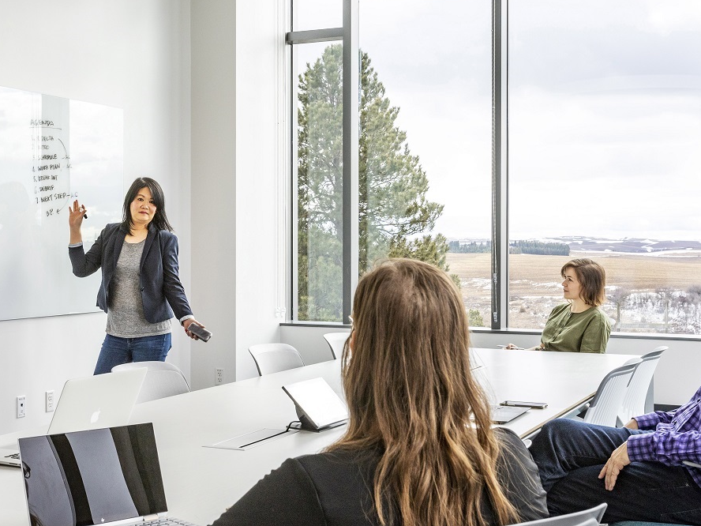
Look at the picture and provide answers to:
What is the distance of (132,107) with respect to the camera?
5.82 m

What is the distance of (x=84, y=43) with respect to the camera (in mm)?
5371

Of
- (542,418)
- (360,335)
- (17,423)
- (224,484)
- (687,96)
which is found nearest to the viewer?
(360,335)

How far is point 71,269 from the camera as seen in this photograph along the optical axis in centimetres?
534

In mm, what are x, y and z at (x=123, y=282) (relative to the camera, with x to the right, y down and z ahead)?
(-1242, 106, 4941)

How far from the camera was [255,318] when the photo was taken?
671 cm

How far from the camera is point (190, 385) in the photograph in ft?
21.6

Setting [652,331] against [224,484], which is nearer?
[224,484]

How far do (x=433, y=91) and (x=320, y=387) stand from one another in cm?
401

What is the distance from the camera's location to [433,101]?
6646mm

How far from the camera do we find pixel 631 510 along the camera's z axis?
9.39 feet

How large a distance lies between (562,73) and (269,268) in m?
2.49

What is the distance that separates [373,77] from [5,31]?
288 cm

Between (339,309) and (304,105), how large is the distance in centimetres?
158

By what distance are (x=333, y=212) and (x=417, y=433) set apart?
18.1 feet

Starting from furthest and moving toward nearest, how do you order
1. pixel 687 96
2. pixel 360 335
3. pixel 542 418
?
pixel 687 96 → pixel 542 418 → pixel 360 335

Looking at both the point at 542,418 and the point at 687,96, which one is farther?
the point at 687,96

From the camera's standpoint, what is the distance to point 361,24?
6821mm

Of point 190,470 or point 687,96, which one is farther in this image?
point 687,96

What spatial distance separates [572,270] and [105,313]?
9.17 ft

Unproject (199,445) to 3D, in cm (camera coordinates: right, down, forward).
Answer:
(-44, 53, 263)

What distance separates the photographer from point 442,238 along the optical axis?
21.9ft

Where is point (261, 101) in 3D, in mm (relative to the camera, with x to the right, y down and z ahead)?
(-655, -1190, 6713)
